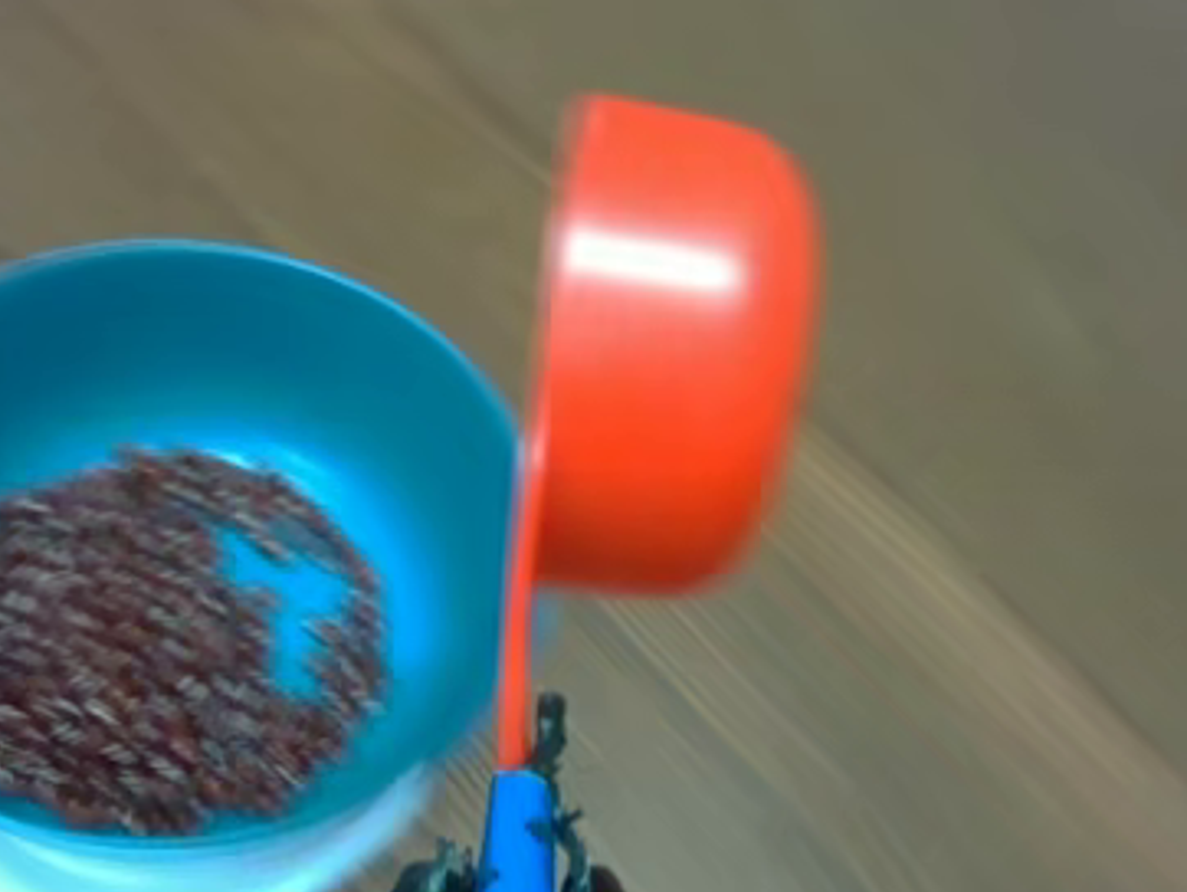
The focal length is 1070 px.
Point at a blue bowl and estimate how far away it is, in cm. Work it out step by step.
Location: (162, 342)
Endpoints: (112, 849), (171, 242)
Size in pixels = √((171 - 112)² + (849 - 242)²) = 610 px
Actual size ≈ 15.8 cm
Depth = focal length × actual size / size in pixels = 1070 × 15.8 / 610 = 27.7 cm
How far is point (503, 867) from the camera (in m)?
0.081
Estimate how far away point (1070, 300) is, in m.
0.375
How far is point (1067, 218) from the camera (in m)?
0.363
